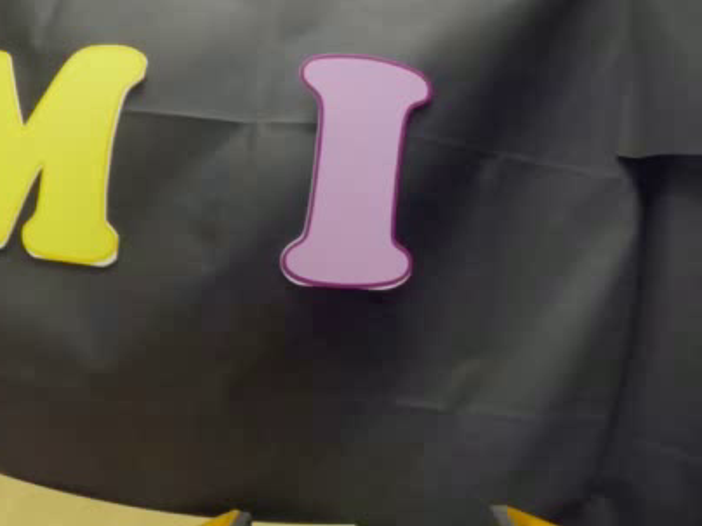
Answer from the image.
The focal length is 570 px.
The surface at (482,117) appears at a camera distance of 73.8 centimeters.
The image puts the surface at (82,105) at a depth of 66.7 centimeters.
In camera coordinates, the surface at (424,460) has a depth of 74.1 centimeters.
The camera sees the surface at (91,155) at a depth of 67.2 centimeters.
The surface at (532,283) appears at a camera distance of 76.3 centimeters.
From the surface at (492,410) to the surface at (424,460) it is 12.4 centimeters.
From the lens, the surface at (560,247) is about 77.1 centimeters away.
